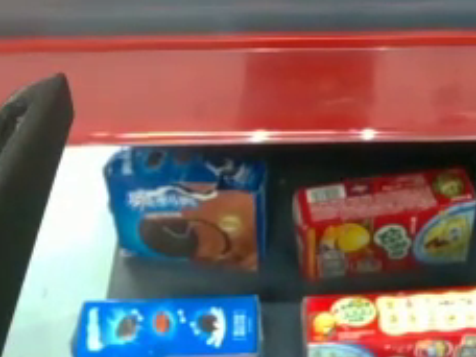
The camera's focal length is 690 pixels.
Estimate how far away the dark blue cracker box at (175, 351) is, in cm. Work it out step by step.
Actual size ≈ 13.1 cm
Edge pixels: (74, 355), (259, 349)
Apparent size = sqrt((259 - 74)^2 + (355 - 349)^2) = 185 px
Depth = focal length * actual size / apparent size = 690 * 13.1 / 185 = 48.9 cm
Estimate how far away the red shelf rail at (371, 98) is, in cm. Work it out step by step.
Actual size ≈ 3.8 cm
Edge pixels: (370, 35), (372, 139)
Apparent size = sqrt((372 - 370)^2 + (139 - 35)^2) = 104 px
Depth = focal length * actual size / apparent size = 690 * 3.8 / 104 = 25.2 cm
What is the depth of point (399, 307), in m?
0.50
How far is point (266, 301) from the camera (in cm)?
58.6
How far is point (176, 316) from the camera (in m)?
0.49
